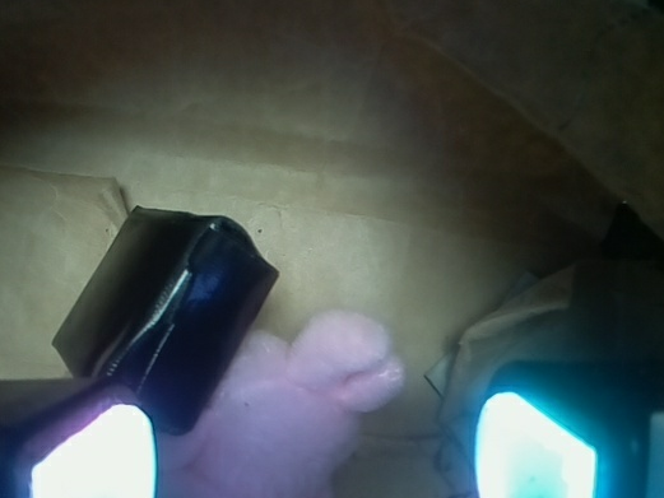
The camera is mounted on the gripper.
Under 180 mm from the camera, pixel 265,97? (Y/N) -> Y.
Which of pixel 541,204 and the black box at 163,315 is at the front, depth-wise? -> The black box at 163,315.
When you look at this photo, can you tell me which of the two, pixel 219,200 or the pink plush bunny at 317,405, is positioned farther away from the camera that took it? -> Pixel 219,200.
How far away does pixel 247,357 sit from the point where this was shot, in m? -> 0.094 m.
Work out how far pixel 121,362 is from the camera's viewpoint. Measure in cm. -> 7.7 cm.
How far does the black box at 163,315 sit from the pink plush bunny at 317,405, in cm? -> 4.1 cm.
